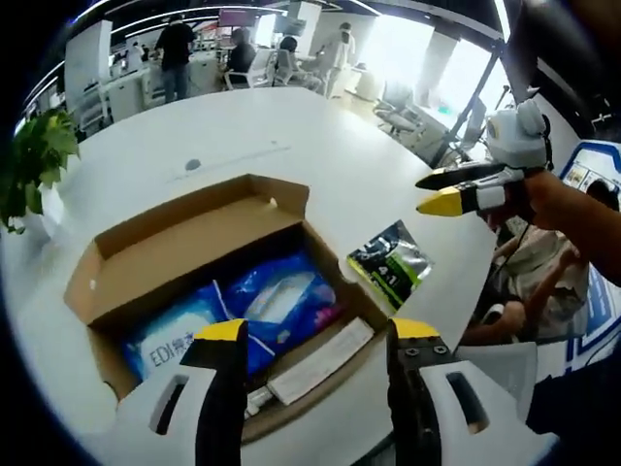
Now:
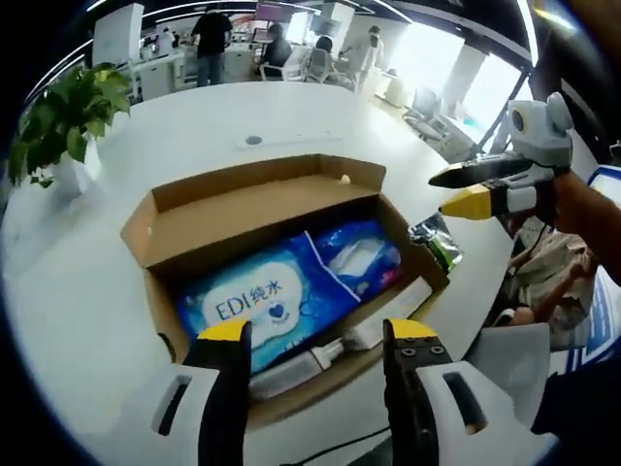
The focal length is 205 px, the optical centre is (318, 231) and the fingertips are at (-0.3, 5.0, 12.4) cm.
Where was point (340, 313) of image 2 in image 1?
[253, 367]
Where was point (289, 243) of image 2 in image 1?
[199, 294]
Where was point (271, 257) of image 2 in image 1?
[186, 308]
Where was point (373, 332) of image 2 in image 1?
[292, 386]
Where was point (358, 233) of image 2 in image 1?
[278, 272]
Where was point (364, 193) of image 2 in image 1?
[287, 222]
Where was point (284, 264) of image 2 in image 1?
[199, 315]
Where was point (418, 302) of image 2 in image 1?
[355, 348]
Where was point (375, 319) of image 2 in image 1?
[298, 372]
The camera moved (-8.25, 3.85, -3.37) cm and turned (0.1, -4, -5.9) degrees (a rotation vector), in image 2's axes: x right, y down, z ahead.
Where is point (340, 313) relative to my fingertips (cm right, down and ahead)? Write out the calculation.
Match in image 1: (253, 367)
Lens distortion: too large to triangulate
Estimated depth ≈ 19.3 cm
Right of the camera ≈ 2.2 cm
Down from the camera ≈ 8.2 cm
Offset = (right, down, depth) - fingertips = (2.2, 8.2, 19.3) - (-0.3, 5.0, 12.4) = (2.5, 3.2, 6.9) cm
Between the fingers? no
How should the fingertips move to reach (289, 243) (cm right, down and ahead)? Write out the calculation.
Match in image 1: (199, 294)
Lens distortion: too large to triangulate
Estimated depth ≈ 21.8 cm
Right of the camera = (x - centre x) × depth / focal length = (289 - 318) × 21.8 / 205 = -3.1 cm
Down from the camera = (y - centre y) × depth / focal length = (243 - 231) × 21.8 / 205 = 1.3 cm
Offset = (right, down, depth) - fingertips = (-3.1, 1.3, 21.8) - (-0.3, 5.0, 12.4) = (-2.8, -3.7, 9.4) cm
Between the fingers? no
